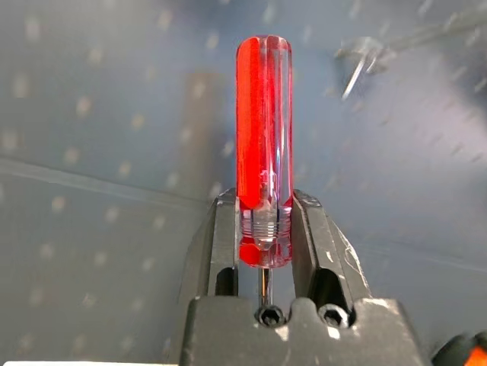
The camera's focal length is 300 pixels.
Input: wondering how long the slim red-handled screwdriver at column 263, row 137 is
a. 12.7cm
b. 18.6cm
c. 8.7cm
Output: c
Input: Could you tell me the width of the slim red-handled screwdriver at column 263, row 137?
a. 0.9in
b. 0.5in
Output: a
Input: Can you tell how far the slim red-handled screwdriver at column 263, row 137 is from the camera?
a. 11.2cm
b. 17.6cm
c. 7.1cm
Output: a
